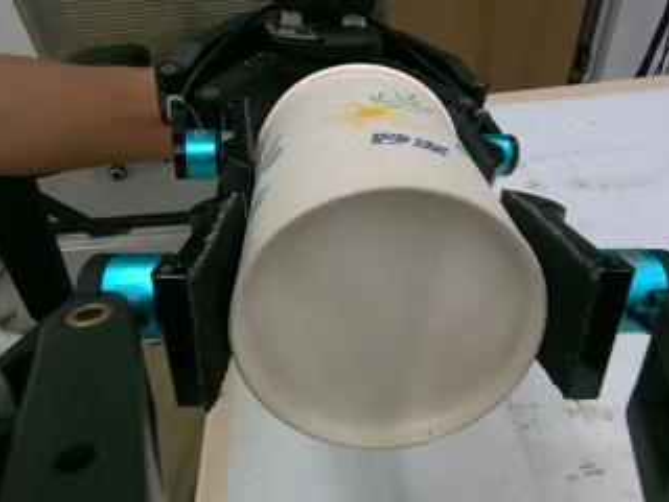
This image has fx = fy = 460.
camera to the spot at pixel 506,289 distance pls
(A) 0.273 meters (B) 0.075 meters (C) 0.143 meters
B
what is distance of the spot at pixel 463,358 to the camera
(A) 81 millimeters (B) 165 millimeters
A
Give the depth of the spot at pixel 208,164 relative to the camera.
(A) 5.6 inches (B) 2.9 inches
A
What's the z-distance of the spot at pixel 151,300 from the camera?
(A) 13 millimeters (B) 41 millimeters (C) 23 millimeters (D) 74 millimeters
D
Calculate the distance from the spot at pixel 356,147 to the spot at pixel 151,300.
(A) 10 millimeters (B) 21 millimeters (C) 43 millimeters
C
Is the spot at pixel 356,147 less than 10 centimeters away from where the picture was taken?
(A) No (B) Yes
B
